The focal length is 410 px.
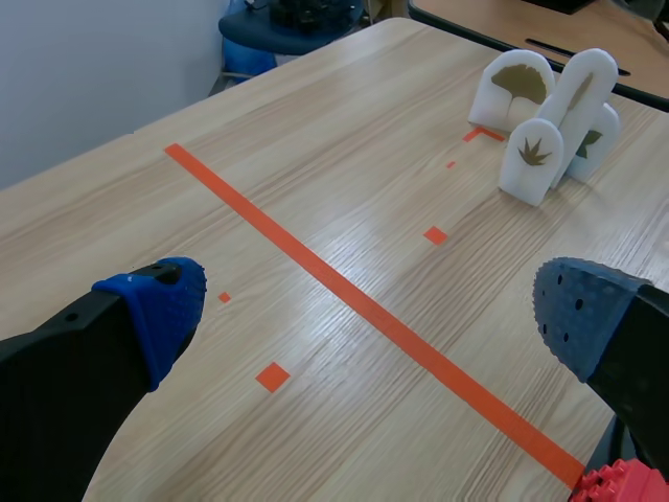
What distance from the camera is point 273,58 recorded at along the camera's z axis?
5.905ft

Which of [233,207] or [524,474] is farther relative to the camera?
[233,207]

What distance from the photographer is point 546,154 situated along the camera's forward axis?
0.404 metres

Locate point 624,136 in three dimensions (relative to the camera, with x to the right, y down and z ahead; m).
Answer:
(0.377, -0.162, 0.536)

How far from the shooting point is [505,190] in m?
0.459

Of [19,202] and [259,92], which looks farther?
[259,92]

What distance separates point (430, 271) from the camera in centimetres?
39.3

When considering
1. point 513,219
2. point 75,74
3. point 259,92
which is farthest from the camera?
point 75,74

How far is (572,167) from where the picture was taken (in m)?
0.470

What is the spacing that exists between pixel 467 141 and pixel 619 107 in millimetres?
250

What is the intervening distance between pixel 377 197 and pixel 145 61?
3.526ft

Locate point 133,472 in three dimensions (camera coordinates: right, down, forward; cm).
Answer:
(-14.4, 15.0, 28.6)

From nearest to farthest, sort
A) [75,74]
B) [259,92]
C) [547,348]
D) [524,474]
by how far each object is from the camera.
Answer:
[524,474] → [547,348] → [259,92] → [75,74]

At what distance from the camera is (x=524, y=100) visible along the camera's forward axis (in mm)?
496

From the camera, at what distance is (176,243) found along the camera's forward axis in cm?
41.2

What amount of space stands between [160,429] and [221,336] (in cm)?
8.3

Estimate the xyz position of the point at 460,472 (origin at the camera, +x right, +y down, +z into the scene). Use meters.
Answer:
(0.086, 0.150, 0.287)

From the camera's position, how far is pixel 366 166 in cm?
48.7

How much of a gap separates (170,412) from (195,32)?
1474 mm

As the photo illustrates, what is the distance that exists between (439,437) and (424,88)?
48.4cm

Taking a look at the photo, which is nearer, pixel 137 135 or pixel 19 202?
pixel 19 202

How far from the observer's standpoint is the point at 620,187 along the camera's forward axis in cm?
47.4

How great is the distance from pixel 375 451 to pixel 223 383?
5.06 inches
